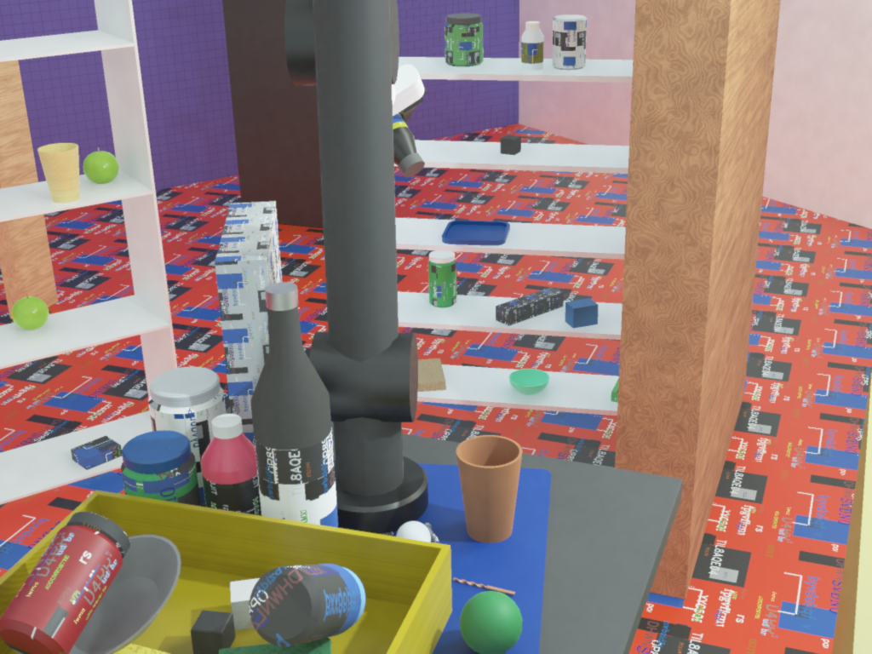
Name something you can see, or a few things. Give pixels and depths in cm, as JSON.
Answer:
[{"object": "jar", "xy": [306, 603], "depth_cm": 93.3}]

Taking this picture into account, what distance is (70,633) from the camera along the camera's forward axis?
37.45 inches

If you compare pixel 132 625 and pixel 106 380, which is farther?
pixel 106 380

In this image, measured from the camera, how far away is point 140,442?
3.889ft

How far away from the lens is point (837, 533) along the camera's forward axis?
228.6 centimetres

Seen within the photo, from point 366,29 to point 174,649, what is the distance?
60.2 cm

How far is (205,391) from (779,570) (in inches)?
53.59

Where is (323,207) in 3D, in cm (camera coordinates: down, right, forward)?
(-12.0, -11.3, 114.5)

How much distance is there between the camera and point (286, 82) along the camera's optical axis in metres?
3.972

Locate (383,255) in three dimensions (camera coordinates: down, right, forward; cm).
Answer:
(-7.1, -5.2, 114.3)

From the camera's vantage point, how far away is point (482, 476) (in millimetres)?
1159

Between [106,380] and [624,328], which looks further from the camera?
[106,380]

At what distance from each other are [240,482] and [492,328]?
1.623 m

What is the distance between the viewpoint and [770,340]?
3.155 meters

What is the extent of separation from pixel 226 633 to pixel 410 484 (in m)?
0.285

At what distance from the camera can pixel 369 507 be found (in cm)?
120.6

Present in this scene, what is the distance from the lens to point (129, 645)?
1012mm

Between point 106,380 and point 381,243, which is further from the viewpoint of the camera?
point 106,380
